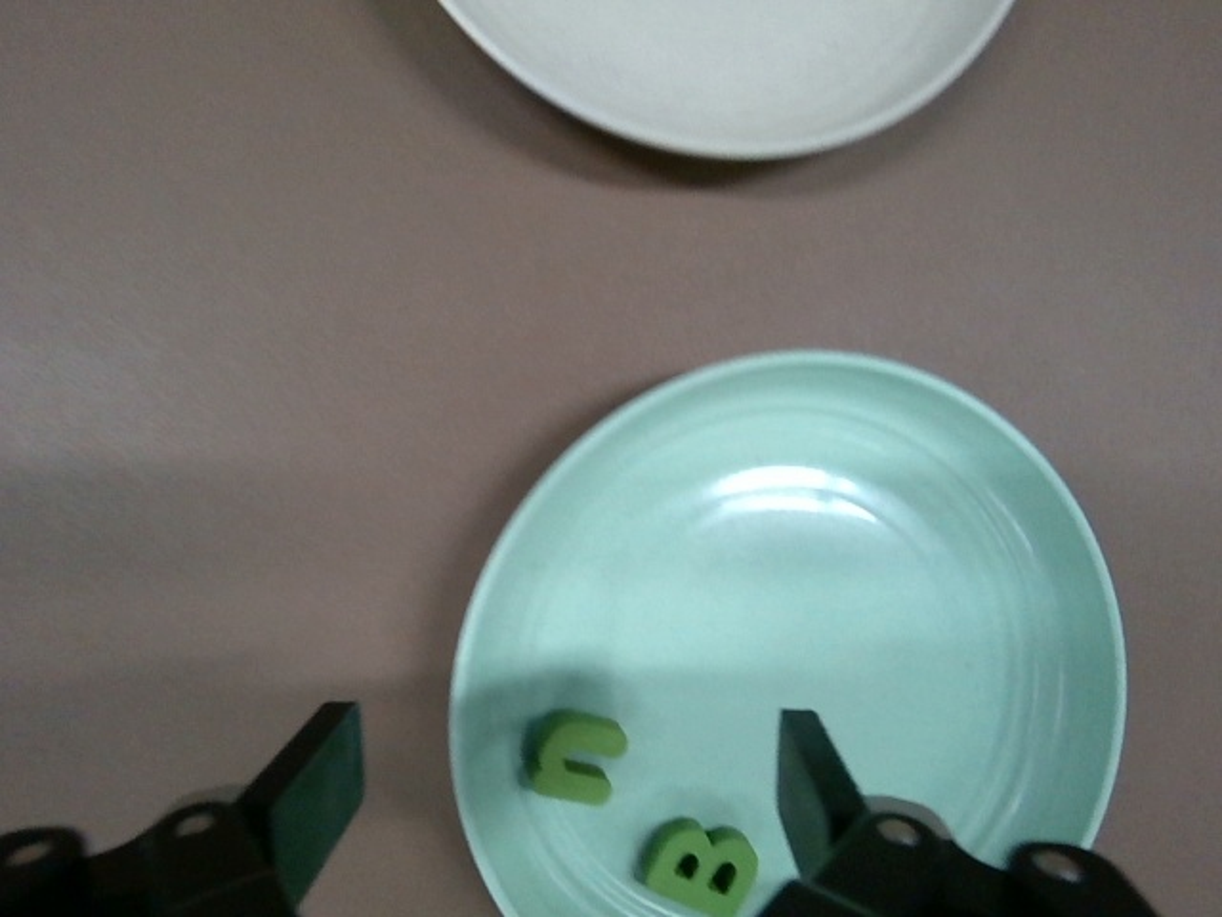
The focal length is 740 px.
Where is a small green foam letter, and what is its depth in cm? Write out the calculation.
Location: (697, 868)
Edge pixels: (649, 841), (751, 885)
Span in pixels = sqrt((751 - 649)^2 + (885 - 841)^2) = 111 px
Actual span: about 3.3 cm
Depth = focal length * actual span / span in pixels = 740 * 3.3 / 111 = 22.0 cm
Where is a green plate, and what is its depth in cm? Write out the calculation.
Location: (821, 533)
Edge pixels: (453, 696), (1102, 562)
Span in pixels = sqrt((1102 - 453)^2 + (696 - 562)^2) = 663 px
Actual span: about 19.0 cm
Depth = focal length * actual span / span in pixels = 740 * 19.0 / 663 = 21.2 cm
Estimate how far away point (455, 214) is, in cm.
21.3
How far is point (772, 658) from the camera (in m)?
0.227
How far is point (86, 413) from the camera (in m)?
0.199
